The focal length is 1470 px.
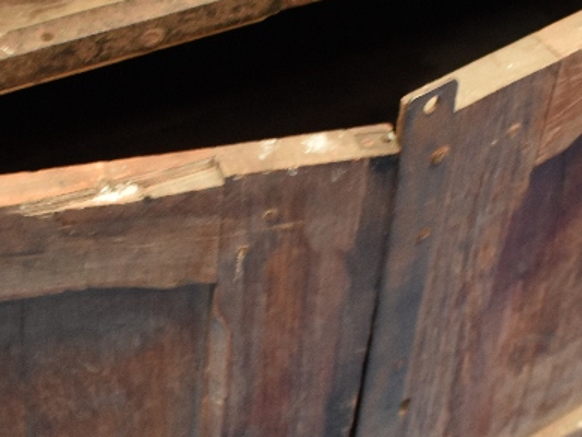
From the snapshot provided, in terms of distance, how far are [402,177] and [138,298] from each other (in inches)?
9.0

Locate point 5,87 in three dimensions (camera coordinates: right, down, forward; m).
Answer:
(-0.23, -0.11, 1.18)

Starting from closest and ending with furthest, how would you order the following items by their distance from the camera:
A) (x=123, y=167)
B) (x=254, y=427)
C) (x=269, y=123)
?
(x=123, y=167) < (x=254, y=427) < (x=269, y=123)

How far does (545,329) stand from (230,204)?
536 millimetres

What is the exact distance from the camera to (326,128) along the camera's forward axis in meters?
1.58

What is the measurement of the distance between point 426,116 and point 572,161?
0.90 ft

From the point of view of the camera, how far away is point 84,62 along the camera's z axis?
1203mm

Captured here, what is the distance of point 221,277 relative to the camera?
3.80 ft

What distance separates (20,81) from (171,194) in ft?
0.64

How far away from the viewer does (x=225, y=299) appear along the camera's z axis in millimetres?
1180

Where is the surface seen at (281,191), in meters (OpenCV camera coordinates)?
(-0.01, -0.02, 1.11)

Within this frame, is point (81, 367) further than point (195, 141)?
No

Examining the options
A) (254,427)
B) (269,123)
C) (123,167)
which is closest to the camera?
(123,167)

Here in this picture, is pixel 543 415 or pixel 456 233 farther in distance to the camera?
pixel 543 415

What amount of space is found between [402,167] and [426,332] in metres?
0.25

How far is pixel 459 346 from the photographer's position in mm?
1410

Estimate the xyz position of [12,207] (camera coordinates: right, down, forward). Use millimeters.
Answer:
(-200, -8, 1052)

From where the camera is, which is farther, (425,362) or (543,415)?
(543,415)

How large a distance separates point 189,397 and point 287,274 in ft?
0.56

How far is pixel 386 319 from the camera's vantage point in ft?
4.20

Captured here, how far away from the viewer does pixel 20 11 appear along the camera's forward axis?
121 centimetres

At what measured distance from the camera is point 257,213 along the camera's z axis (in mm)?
1120

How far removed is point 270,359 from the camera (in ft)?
4.11
